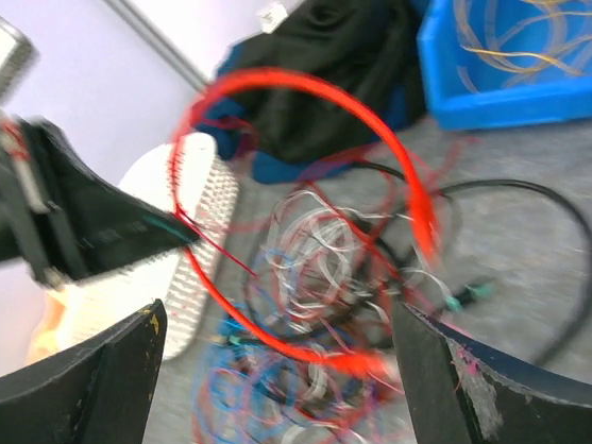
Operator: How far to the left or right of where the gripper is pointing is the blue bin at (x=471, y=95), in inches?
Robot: right by 7.1 in
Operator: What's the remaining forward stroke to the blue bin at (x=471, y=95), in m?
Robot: 0.283 m
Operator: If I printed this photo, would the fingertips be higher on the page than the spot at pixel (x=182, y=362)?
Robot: yes
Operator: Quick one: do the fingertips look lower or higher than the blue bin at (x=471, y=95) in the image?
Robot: lower
